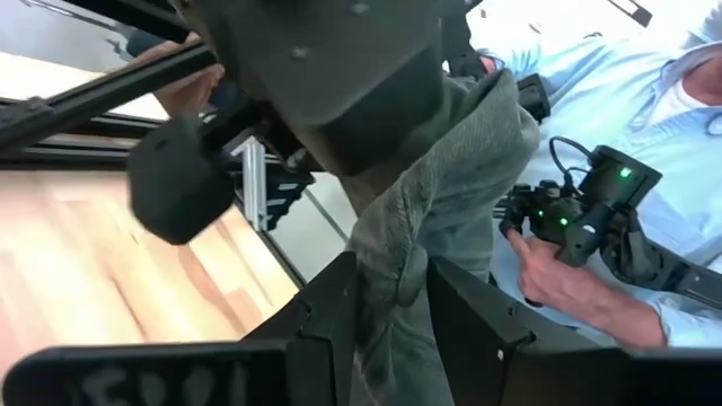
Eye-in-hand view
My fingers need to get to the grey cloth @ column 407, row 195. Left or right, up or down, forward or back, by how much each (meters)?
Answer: 0.001 right, 0.025 up, 0.004 back
